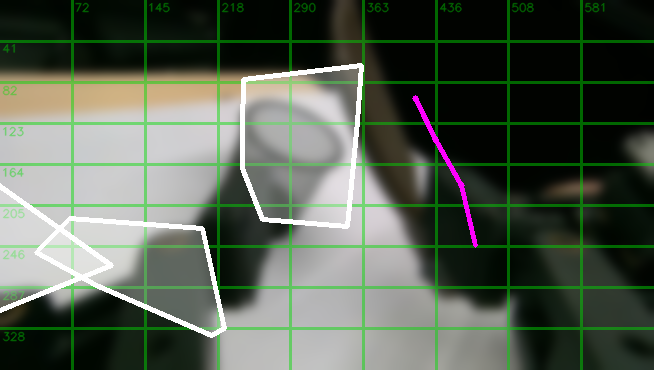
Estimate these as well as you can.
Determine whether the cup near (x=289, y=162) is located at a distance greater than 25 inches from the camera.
no

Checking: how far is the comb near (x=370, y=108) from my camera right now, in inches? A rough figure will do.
About 5 inches.

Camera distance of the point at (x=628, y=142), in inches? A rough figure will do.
It's about 7 inches away.

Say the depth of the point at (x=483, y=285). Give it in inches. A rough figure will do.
About 3 inches.

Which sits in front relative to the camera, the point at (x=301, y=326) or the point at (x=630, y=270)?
the point at (x=630, y=270)

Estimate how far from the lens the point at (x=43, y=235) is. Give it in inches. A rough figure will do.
The depth is 9 inches.

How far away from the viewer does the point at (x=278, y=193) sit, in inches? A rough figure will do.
Roughly 11 inches.

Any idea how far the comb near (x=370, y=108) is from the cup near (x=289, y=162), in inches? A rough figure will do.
About 5 inches, straight-line.

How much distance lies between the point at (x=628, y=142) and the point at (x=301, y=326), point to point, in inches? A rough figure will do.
The distance is about 10 inches.

